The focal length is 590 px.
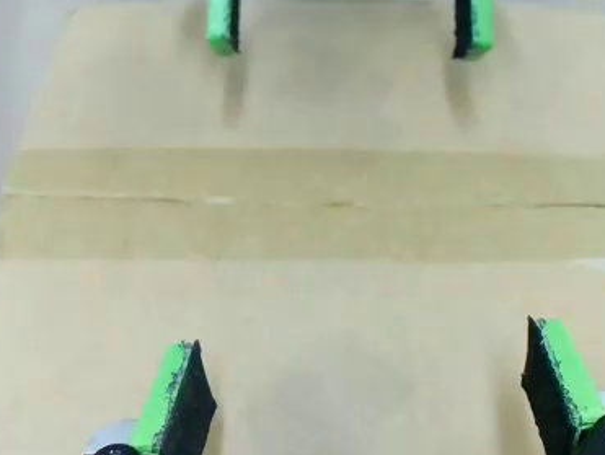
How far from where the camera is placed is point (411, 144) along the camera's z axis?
0.233m

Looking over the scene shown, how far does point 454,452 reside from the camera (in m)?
0.164

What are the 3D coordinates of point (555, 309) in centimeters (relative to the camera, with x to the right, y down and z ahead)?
(8.6, 2.9, 18.9)

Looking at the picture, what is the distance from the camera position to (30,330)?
19.2 cm

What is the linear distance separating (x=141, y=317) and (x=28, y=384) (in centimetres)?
4.6

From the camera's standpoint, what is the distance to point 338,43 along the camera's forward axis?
26.6 centimetres

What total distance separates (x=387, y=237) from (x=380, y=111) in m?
0.065

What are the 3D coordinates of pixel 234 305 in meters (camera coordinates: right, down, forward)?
(-0.022, 0.025, 0.185)

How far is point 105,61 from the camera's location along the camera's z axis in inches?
10.54

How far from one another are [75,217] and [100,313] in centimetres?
4.5

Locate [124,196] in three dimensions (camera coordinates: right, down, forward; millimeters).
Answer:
(-69, -12, 224)

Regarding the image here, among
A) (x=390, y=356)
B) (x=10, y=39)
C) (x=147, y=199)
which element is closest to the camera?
(x=390, y=356)

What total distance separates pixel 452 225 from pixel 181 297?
99 millimetres

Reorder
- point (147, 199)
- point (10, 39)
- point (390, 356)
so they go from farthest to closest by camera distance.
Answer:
point (10, 39), point (147, 199), point (390, 356)

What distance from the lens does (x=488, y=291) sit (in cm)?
19.5

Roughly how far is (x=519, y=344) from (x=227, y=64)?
0.174 metres

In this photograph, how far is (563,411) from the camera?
10.9cm

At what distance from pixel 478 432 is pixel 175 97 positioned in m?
0.183

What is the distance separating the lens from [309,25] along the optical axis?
10.80 inches

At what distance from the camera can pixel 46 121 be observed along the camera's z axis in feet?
0.815

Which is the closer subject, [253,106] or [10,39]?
[253,106]
